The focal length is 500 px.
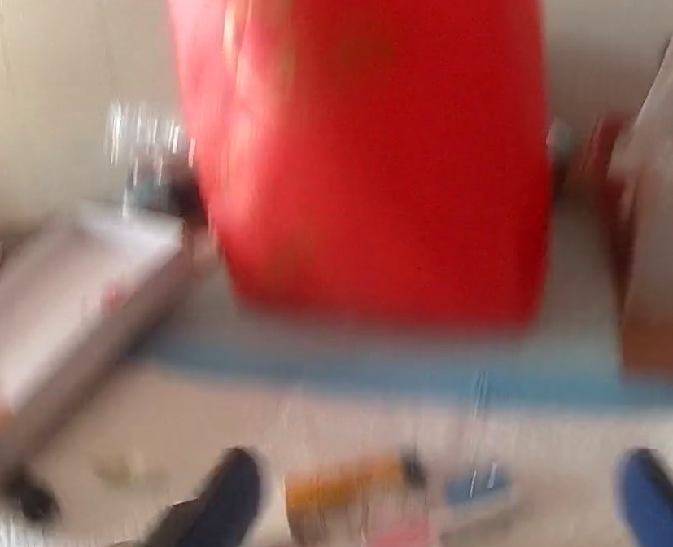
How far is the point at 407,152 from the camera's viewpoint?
28.7 cm

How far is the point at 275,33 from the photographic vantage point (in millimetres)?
270

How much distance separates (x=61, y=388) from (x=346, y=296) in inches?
9.38

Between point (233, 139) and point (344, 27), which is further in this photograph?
point (233, 139)

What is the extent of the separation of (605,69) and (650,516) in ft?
2.337

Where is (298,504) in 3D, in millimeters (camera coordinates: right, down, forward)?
(-24, 120, 245)

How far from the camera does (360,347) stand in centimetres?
37.1

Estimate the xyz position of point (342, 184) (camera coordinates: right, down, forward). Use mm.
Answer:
(3, -55, 311)

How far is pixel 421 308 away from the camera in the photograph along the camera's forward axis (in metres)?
0.347

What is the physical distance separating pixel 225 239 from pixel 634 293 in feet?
1.084

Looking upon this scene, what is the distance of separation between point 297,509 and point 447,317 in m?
0.171

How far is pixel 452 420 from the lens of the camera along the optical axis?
29.1 centimetres

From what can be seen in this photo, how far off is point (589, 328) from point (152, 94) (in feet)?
2.883

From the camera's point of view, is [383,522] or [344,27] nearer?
[383,522]

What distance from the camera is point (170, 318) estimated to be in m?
0.457

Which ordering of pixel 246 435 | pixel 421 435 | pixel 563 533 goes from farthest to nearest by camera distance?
pixel 246 435, pixel 421 435, pixel 563 533

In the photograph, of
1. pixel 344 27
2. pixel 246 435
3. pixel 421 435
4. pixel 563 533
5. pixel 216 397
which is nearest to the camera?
pixel 563 533

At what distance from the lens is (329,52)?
0.266 metres

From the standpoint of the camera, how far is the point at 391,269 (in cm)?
33.4

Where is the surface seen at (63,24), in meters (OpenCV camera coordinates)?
(-0.622, -0.537, 0.880)

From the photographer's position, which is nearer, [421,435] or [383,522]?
[383,522]

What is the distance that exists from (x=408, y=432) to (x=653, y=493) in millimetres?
222

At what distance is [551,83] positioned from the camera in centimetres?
65.0
